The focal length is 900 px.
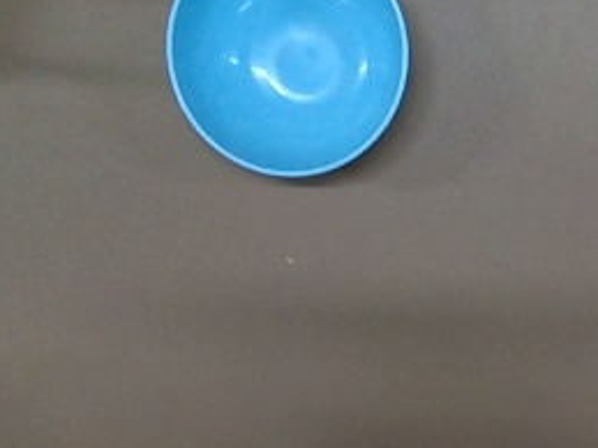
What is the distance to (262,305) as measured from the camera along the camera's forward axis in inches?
23.30

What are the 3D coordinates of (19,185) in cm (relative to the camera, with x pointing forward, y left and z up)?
(61.7, 17.5, 2.2)

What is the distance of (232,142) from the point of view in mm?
540

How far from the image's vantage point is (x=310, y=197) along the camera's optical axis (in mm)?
577

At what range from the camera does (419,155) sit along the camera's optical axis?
0.559 metres

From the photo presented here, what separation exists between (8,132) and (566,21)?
14.01 inches

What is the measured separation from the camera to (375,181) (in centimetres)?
56.7

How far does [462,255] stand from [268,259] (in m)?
0.124

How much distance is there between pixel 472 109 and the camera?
54.9cm

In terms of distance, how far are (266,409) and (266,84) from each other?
211 mm

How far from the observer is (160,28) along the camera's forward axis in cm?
58.5

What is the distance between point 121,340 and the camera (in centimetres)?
61.5

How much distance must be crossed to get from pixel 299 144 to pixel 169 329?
0.155m

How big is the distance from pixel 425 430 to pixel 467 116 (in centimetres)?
20.5

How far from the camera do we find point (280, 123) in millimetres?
555

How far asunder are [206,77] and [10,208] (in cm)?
16.9

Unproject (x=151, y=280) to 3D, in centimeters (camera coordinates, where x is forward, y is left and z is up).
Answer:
(60.6, 9.3, -3.8)

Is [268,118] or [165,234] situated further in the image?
[165,234]

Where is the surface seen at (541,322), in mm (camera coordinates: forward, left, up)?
(553, -154, -62)

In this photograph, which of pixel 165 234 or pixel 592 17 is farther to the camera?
pixel 165 234
